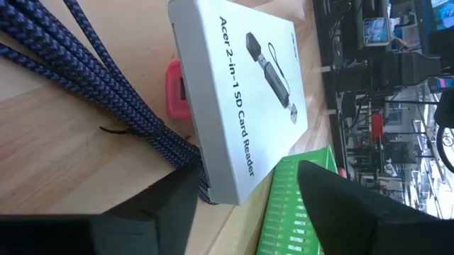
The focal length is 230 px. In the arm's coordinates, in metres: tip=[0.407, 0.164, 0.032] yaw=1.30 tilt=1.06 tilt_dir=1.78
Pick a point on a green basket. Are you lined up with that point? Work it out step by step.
Green basket: pixel (287, 236)
Spot straight below the gripper: (250, 168)
Error right in the image ≈ 0.102 m
Error up in the image ≈ -0.069 m
Image right, in the arm's axes = (cos(yaw), sin(yaw)) = (cos(1.30), sin(1.30)) = (0.267, 0.964)
Image up, in the arm's axes = (-sin(yaw), cos(yaw)) = (-0.964, 0.267)
Move = error right × image right + error up × image up = 0.102 × (0.267, 0.964) + (-0.069) × (-0.964, 0.267) = (0.094, 0.080) m
Goal = tip + move = (0.407, 0.164) + (0.094, 0.080) = (0.501, 0.244) m
Length of the move = √(0.094² + 0.080²) = 0.123 m
Lined up (within 0.02 m)? 0.123 ≥ 0.02, so no
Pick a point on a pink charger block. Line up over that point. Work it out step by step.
Pink charger block: pixel (179, 110)
Spot straight below the gripper: (250, 168)
Error right in the image ≈ -0.009 m
Error up in the image ≈ 0.030 m
Image right, in the arm's axes = (cos(yaw), sin(yaw)) = (cos(1.30), sin(1.30)) = (0.267, 0.964)
Image up, in the arm's axes = (-sin(yaw), cos(yaw)) = (-0.964, 0.267)
Move = error right × image right + error up × image up = -0.009 × (0.267, 0.964) + 0.030 × (-0.964, 0.267) = (-0.031, -0.001) m
Goal = tip + move = (0.407, 0.164) + (-0.031, -0.001) = (0.376, 0.163) m
Length of the move = √((-0.031)² + (-0.001)²) = 0.031 m
Lined up before the move (within 0.02 m)? 0.031 ≥ 0.02, so no
